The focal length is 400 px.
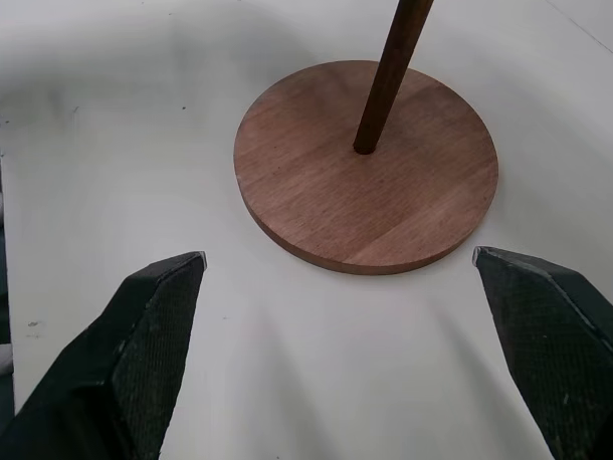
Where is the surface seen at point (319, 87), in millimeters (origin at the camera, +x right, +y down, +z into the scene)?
(7, -83, 231)

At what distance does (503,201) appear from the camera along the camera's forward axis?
0.687ft

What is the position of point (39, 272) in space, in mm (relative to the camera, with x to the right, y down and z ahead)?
(-126, 20, 186)

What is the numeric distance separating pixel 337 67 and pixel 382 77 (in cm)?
7.7

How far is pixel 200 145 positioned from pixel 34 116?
0.351 feet

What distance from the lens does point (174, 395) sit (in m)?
0.079

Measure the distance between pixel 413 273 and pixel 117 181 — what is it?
16.0 centimetres

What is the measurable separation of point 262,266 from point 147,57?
17.4 centimetres

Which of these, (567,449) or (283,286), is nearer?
(567,449)

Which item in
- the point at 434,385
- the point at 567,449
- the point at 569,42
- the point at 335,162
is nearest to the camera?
the point at 567,449

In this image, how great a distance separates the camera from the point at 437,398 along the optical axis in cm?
15.5

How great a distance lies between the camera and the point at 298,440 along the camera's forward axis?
0.150m

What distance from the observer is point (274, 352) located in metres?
0.167

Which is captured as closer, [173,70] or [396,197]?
[396,197]

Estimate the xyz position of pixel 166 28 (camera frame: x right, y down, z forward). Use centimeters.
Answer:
(-9.9, -14.3, 27.8)

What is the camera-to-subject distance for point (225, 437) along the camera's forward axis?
0.487ft

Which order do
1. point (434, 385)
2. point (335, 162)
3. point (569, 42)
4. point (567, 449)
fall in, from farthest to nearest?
point (569, 42), point (335, 162), point (434, 385), point (567, 449)

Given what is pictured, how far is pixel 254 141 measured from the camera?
8.31 inches

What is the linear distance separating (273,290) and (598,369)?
13.5 centimetres

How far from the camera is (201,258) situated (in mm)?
98

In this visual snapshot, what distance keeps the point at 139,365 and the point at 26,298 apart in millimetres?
155

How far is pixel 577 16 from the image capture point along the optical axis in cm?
30.3

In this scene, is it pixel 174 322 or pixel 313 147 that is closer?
pixel 174 322
